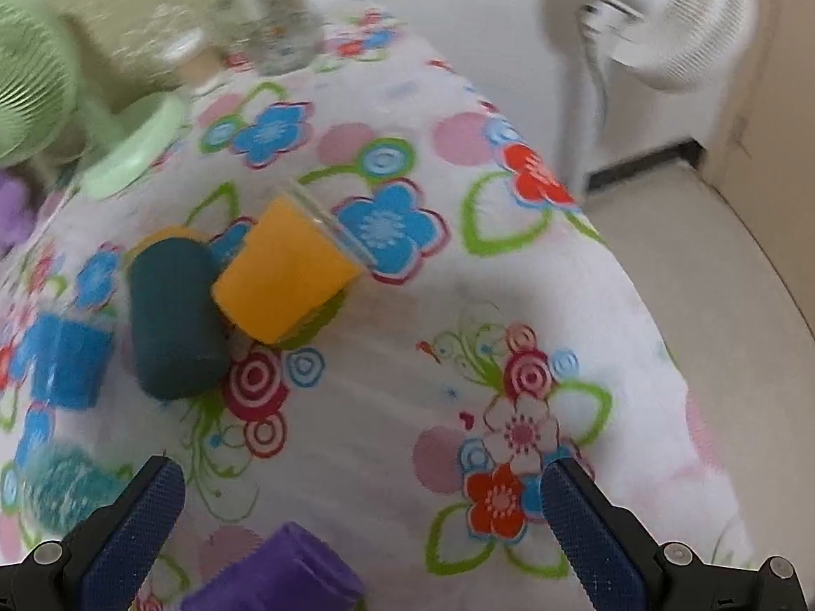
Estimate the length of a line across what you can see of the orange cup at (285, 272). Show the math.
Physical size ~ 5.8 cm
Opposite edges: (247, 235), (320, 306)
Size in the image = sqrt((320 - 247)**2 + (306 - 235)**2) = 102 px
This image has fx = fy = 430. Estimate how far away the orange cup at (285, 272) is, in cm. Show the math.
Distance = focal length * physical size / size in the image = 430 * 5.8 / 102 = 24.5 cm
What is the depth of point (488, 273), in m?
0.249
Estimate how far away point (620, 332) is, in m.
0.212
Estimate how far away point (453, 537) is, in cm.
20.1
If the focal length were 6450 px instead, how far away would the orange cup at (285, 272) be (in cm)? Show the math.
Distance = focal length * physical size / size in the image = 6450 * 5.8 / 102 = 366.8 cm
